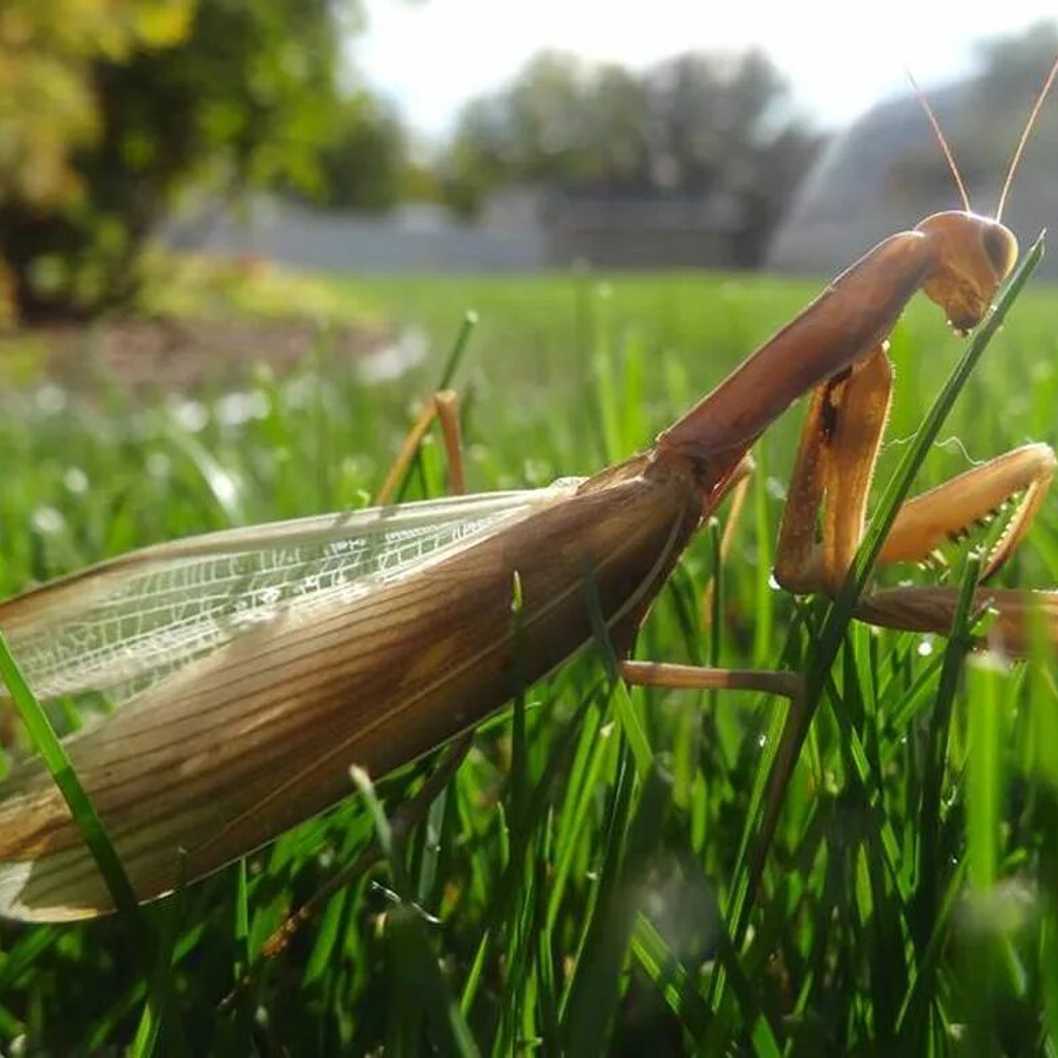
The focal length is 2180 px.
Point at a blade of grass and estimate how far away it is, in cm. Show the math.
Pixel: (878, 535)
Edges: (730, 934), (1045, 235)
Span in pixels = sqrt((1045 - 730)**2 + (934 - 235)**2) = 767 px
Real span ~ 4.0 cm
Distance = focal length * real span / span in pixels = 2180 * 4.0 / 767 = 11.4 cm
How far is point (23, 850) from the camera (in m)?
0.12
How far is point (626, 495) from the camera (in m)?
0.14
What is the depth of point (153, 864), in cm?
11.4
